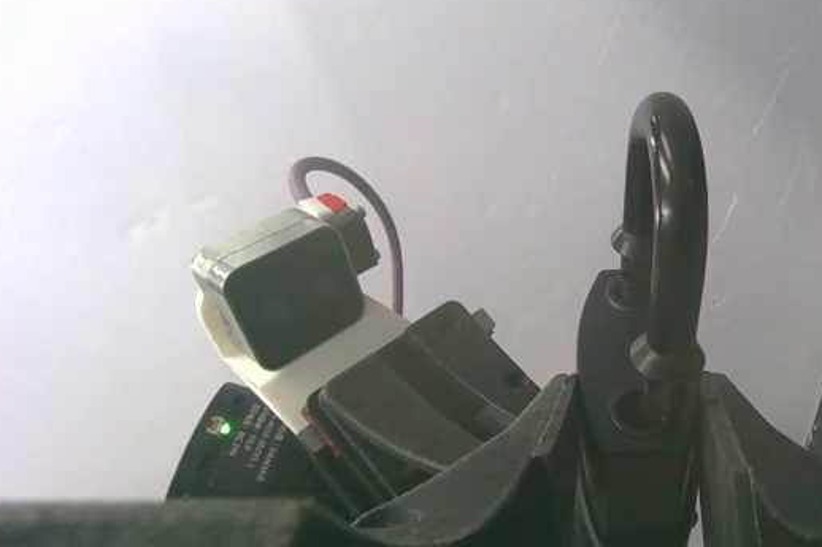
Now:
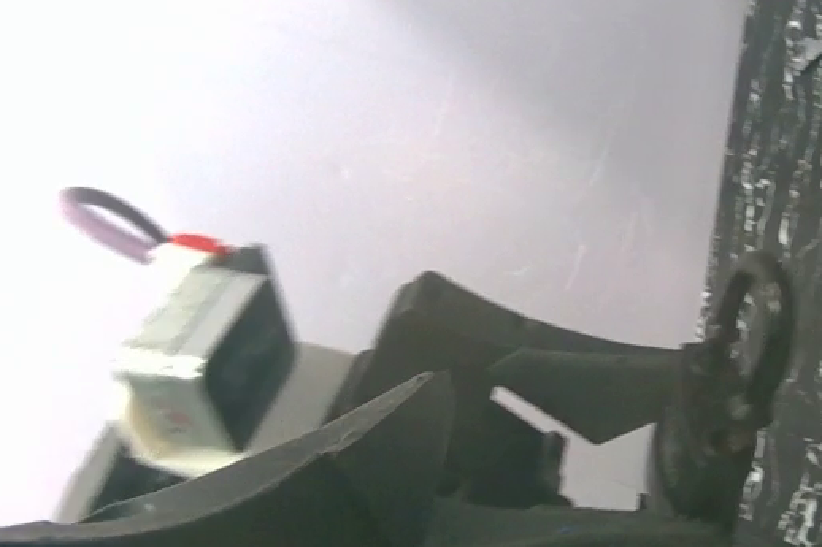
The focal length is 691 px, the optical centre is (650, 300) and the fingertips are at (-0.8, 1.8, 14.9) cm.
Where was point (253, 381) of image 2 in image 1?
[306, 316]
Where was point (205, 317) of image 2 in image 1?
[259, 242]
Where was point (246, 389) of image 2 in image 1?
[295, 319]
